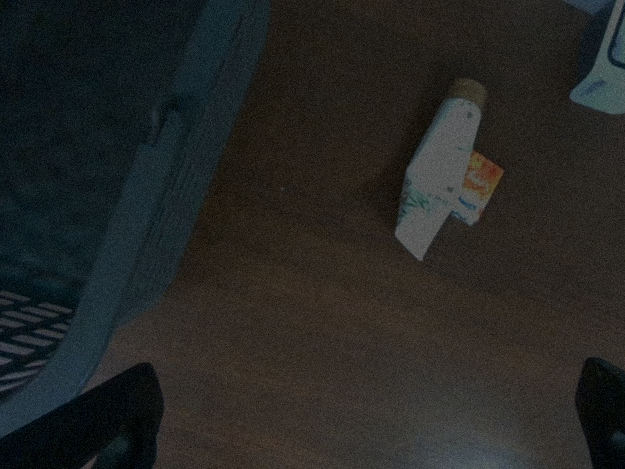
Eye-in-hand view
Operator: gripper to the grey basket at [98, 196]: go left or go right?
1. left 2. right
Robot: 1.
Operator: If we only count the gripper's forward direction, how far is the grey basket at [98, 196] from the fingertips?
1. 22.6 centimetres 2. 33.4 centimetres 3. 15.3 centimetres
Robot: 2.
